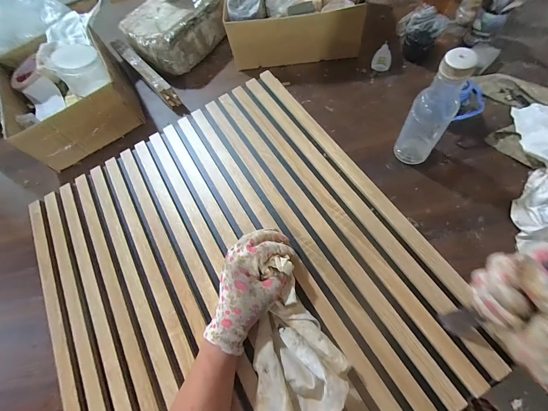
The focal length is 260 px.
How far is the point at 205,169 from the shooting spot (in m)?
0.452

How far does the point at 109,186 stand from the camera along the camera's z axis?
46.4 centimetres

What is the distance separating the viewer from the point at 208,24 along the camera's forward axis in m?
0.661

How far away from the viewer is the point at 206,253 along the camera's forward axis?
39.5 centimetres

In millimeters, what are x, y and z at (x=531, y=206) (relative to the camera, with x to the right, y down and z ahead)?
(416, 1, 426)

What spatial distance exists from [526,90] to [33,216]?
94.6 cm

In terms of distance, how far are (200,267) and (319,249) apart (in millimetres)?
175

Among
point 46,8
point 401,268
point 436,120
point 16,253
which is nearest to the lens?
point 401,268

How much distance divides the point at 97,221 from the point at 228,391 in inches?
13.12

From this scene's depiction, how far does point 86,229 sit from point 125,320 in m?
0.168

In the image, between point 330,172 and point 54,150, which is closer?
point 330,172

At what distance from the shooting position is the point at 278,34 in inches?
23.52

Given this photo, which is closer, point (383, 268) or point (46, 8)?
point (383, 268)

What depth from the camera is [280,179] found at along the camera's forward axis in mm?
427

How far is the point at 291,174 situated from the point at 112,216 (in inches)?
11.98

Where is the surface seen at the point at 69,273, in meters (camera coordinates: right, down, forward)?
(-0.316, 0.104, 0.406)

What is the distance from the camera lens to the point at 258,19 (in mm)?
570

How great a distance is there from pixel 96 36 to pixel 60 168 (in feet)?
1.092

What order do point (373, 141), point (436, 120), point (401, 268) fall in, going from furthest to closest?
point (373, 141) > point (436, 120) > point (401, 268)

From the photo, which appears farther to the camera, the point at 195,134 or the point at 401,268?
the point at 195,134

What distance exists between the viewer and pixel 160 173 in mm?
463

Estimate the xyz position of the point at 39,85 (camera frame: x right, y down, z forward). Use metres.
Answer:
(-0.536, -0.274, 0.602)

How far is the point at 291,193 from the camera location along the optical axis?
415 millimetres
